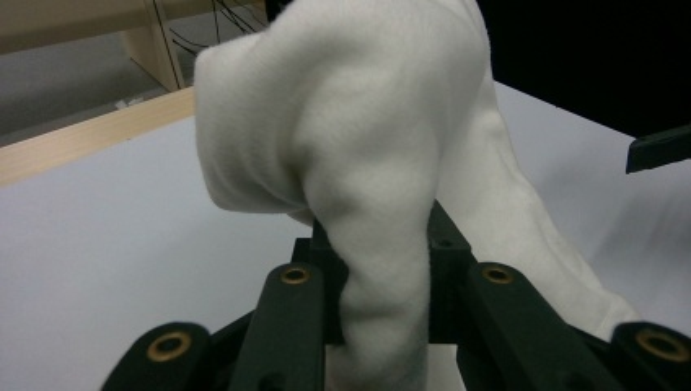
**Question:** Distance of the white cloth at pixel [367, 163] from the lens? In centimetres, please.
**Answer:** Looks like 6.8 centimetres.

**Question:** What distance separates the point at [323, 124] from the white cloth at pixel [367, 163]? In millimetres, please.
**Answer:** Just about 11 millimetres.

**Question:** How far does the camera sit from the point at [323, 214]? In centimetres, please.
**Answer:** About 7.5 centimetres.

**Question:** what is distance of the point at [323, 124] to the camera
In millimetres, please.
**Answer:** The point at [323, 124] sits about 67 millimetres away.

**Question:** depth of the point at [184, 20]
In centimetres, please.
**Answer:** I'd say 212.2 centimetres.

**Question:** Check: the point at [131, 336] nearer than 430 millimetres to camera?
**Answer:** Yes

